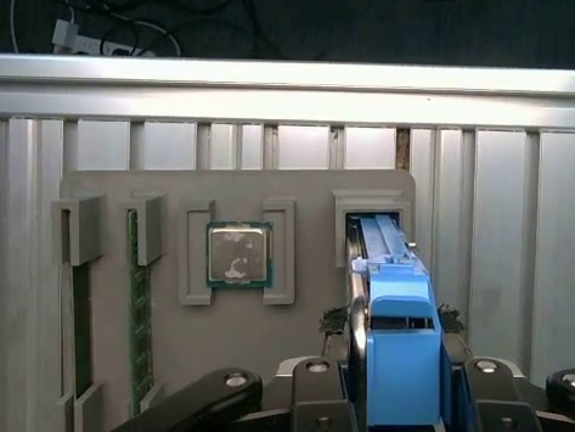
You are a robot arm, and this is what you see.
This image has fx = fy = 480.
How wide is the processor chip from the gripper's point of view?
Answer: Around 3.5 cm across.
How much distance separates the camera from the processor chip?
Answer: The processor chip sits about 26.7 cm away.
